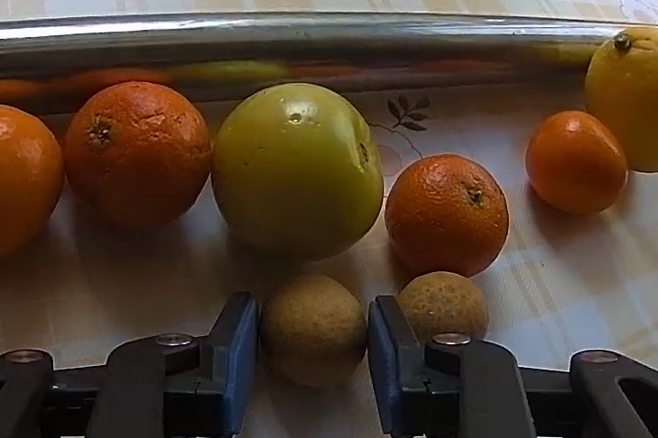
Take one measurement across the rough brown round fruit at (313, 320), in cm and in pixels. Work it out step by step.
Physical size ≈ 2.7 cm
Edges: (313, 274), (313, 386)
Apparent size = 386 - 274 = 112 px
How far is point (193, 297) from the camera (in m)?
0.175
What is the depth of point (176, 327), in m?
0.168
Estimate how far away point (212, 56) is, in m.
0.196
